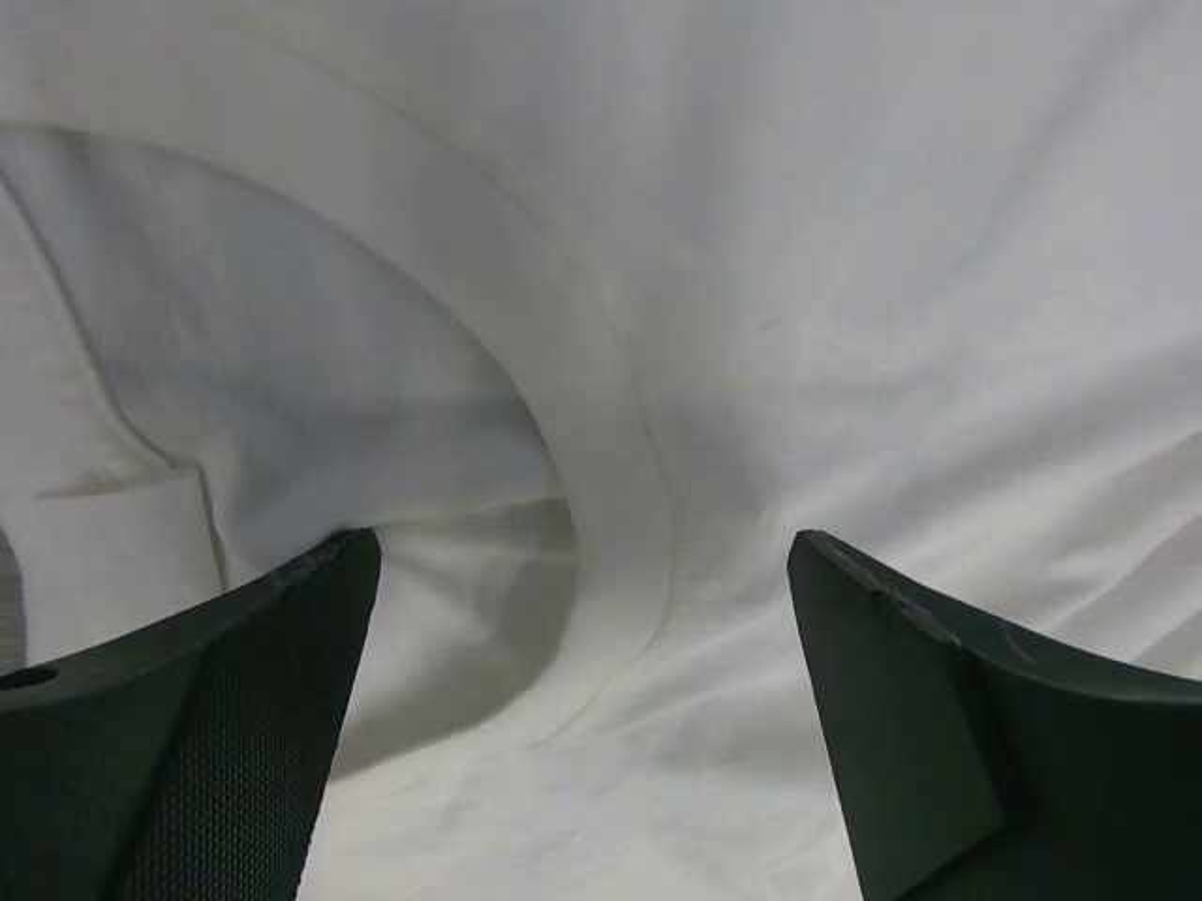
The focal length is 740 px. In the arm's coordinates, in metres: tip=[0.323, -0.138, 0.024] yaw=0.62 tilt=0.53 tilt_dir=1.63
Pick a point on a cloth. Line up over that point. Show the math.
Cloth: pixel (847, 282)
Going straight down, the gripper lands at: (568, 514)
Error right in the picture ~ 0.063 m
Error up in the picture ~ 0.046 m
Picture right, in the arm's axes = (cos(yaw), sin(yaw)) = (cos(0.62), sin(0.62)) = (0.814, 0.581)
Picture up, in the arm's axes = (-sin(yaw), cos(yaw)) = (-0.581, 0.814)
Move = error right * picture right + error up * picture up = 0.063 * (0.814, 0.581) + 0.046 * (-0.581, 0.814) = (0.025, 0.074) m
Target = tip + move = (0.323, -0.138) + (0.025, 0.074) = (0.348, -0.064) m
Distance to move = sqrt(0.025**2 + 0.074**2) = 0.078 m
Lined up already (within 0.02 m)? 0.078 >= 0.02, so no
